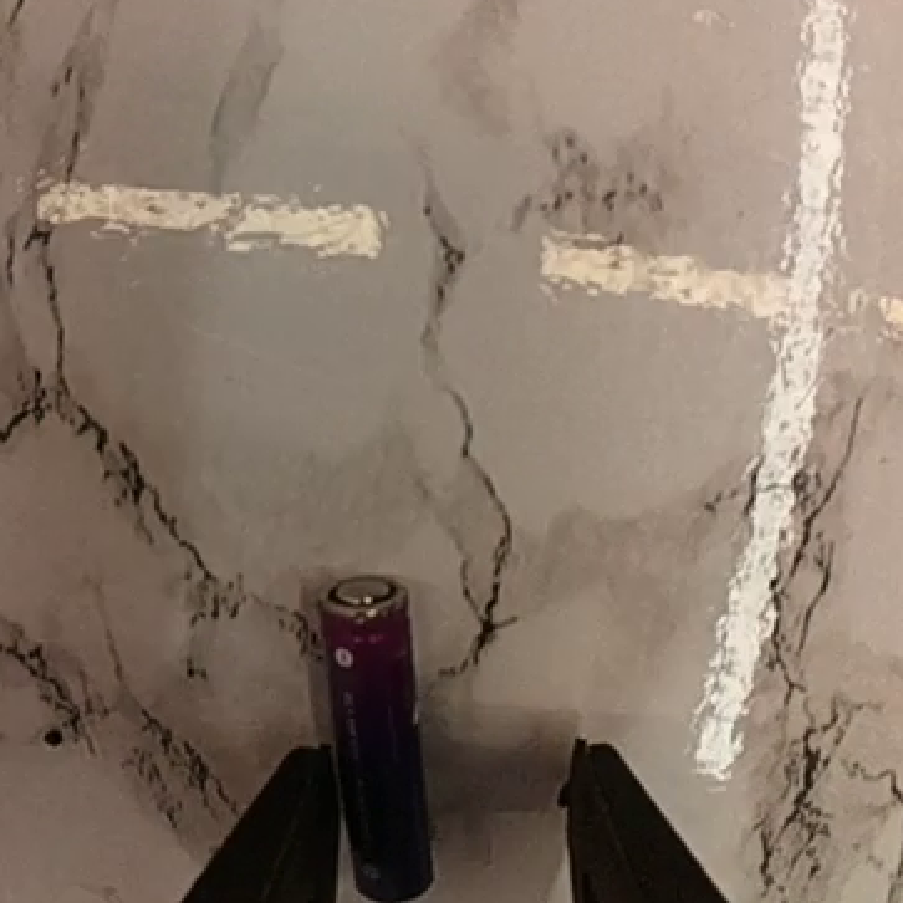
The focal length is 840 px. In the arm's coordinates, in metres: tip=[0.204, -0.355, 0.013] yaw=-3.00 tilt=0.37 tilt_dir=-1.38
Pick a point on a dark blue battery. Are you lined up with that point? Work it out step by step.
Dark blue battery: pixel (369, 667)
Going straight down, the gripper lands at: (453, 765)
Gap right in the image ≈ -0.009 m
Gap up in the image ≈ 0.017 m
Image right, in the arm's axes = (cos(yaw), sin(yaw)) = (cos(-3.00), sin(-3.00)) = (-0.990, -0.141)
Image up, in the arm's axes = (-sin(yaw), cos(yaw)) = (0.141, -0.990)
Move = gap right * image right + gap up * image up = -0.009 * (-0.990, -0.141) + 0.017 * (0.141, -0.990) = (0.011, -0.016) m
Goal = tip + move = (0.204, -0.355) + (0.011, -0.016) = (0.215, -0.371) m
Length of the move = sqrt(0.011^2 + (-0.016)^2) = 0.019 m
Lined up (within 0.02 m)? 0.019 < 0.02, so yes
